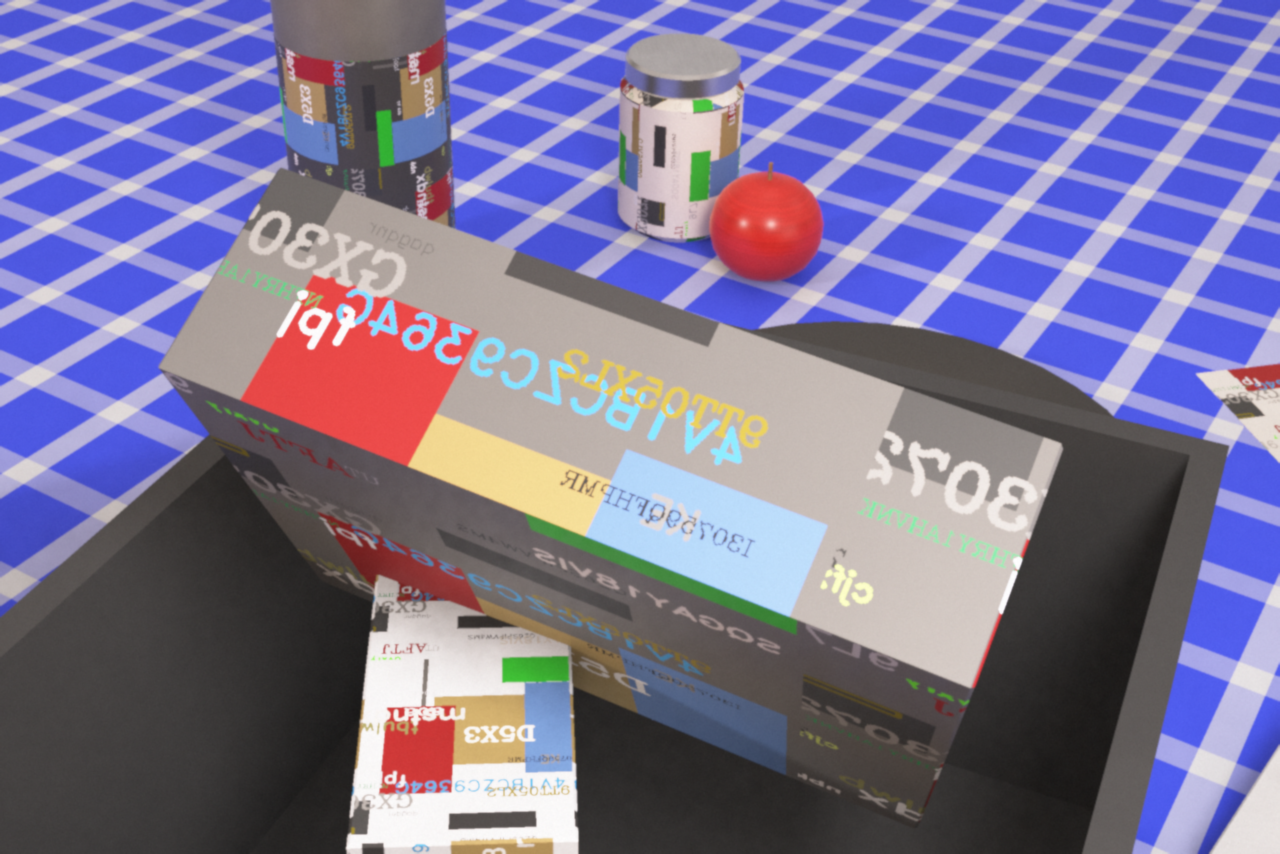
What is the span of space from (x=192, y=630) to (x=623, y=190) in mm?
524

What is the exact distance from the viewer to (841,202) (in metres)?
1.039

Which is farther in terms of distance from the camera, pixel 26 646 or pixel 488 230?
pixel 488 230

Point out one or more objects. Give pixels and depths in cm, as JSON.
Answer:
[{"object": "box", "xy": [619, 484], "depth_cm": 37.4}]

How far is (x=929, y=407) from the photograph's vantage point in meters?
0.376

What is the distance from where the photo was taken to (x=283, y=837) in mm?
605

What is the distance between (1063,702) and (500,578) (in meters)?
0.263

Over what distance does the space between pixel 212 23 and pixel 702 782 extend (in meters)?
0.844

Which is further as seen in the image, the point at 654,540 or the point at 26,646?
the point at 26,646

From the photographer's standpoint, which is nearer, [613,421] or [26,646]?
[613,421]

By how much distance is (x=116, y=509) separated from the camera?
0.766 m

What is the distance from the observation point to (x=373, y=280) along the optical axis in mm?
401

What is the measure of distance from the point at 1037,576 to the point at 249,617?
0.895 feet

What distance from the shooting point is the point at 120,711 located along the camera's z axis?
499 mm

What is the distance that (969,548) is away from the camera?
36.1 cm

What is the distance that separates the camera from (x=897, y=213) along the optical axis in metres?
1.028

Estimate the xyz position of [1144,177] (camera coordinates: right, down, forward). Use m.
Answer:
(0.330, -0.163, 1.079)

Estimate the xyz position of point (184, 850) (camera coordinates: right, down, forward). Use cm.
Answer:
(-15.3, 14.3, 55.4)
